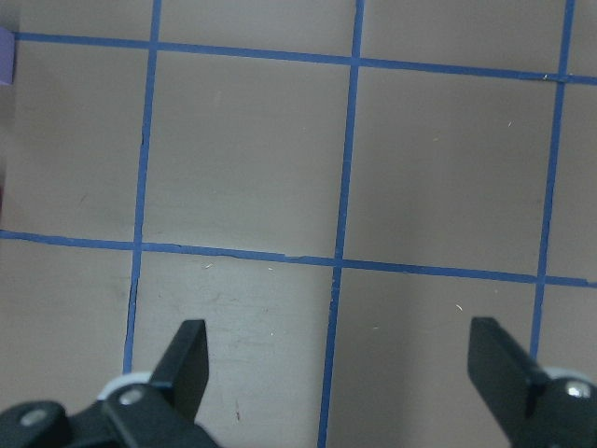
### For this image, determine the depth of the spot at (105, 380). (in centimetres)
Roughly 52.0 centimetres.

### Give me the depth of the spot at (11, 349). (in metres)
Roughly 0.520 metres.

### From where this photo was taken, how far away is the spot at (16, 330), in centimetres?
Roughly 52.0 centimetres.

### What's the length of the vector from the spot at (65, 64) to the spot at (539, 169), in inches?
Roughly 22.5 inches.

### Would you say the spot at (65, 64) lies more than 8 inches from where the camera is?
Yes.

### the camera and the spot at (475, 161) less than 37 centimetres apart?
No.

